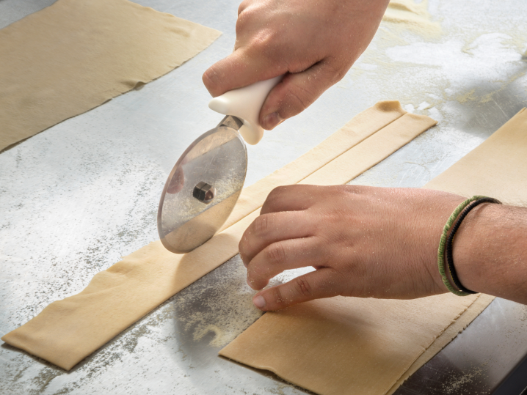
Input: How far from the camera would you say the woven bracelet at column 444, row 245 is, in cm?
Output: Maybe 46.1 cm.
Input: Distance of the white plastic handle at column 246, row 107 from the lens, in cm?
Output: 52.8 cm from the camera.
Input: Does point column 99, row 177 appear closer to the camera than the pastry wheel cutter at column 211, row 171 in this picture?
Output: Nope
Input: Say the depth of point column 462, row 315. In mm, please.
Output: Close to 522 mm.
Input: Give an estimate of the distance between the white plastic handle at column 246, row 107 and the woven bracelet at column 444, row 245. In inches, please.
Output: Roughly 6.7 in in a straight line.
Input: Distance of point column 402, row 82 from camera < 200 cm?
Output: Yep
